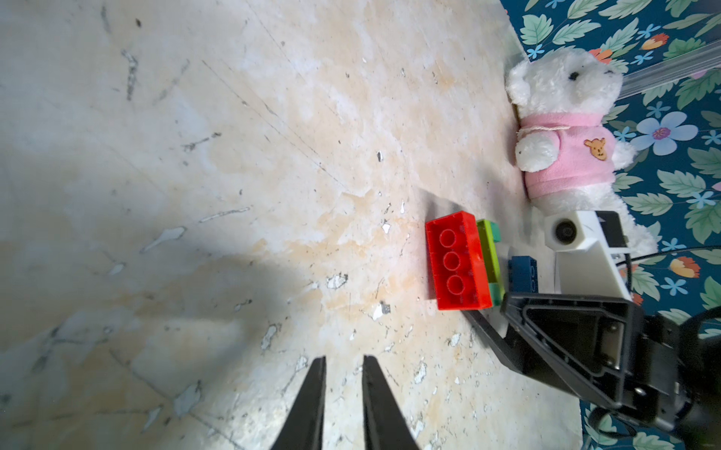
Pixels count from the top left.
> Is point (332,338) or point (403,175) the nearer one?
point (332,338)
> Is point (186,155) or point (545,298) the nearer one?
point (186,155)
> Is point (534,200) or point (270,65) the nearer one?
point (270,65)
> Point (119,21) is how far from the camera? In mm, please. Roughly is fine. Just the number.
90
